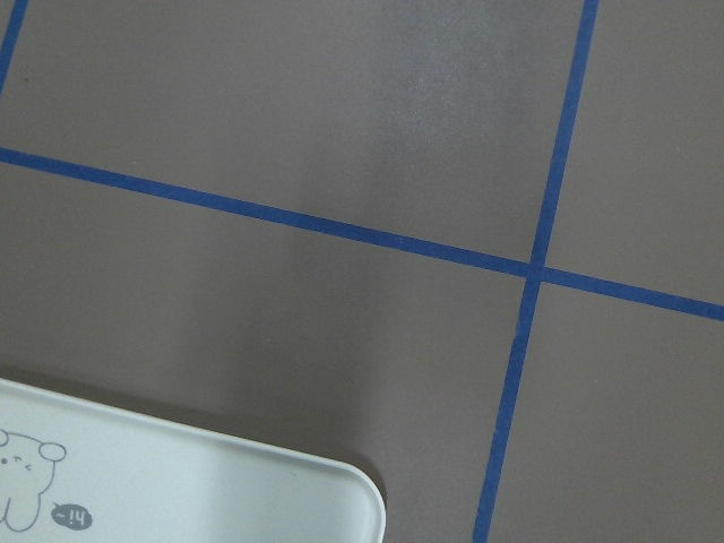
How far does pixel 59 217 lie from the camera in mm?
365

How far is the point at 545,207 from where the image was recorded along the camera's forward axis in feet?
1.152

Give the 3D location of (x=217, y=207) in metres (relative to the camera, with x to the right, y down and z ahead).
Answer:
(-0.100, -0.043, 0.360)

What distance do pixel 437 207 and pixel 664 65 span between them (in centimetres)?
18.3

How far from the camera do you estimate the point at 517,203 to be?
35.2 cm

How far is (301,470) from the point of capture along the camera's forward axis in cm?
34.3

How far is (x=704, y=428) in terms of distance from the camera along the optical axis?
0.338 m

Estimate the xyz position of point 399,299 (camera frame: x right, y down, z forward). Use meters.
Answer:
(0.025, 0.020, 0.351)

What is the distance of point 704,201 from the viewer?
0.347 metres

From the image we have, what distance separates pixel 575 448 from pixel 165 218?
0.315m

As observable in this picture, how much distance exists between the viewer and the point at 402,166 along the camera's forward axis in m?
0.357

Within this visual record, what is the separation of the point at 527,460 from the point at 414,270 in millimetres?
145

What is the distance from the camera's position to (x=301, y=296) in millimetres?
354

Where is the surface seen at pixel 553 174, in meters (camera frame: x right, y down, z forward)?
(0.129, -0.064, 0.352)

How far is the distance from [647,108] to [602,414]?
20.8cm

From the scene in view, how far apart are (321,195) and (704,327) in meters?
0.268

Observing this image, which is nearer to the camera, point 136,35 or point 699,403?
point 699,403

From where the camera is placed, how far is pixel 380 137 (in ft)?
1.177

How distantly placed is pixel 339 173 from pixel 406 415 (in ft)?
0.556
